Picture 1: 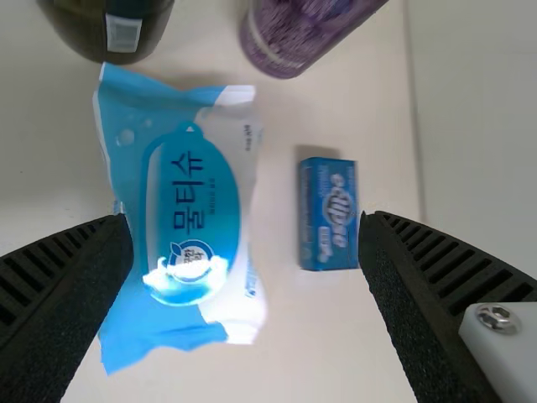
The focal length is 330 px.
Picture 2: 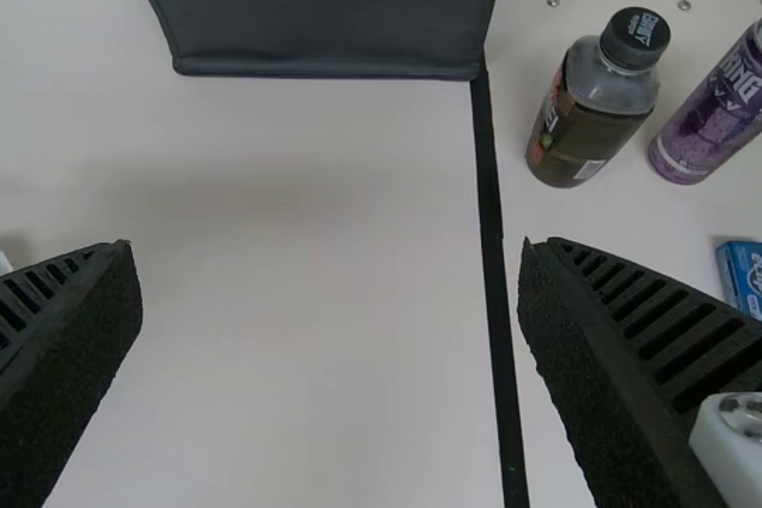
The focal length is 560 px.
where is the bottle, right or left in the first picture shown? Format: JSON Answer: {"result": "left"}
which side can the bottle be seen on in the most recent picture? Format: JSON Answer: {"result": "right"}
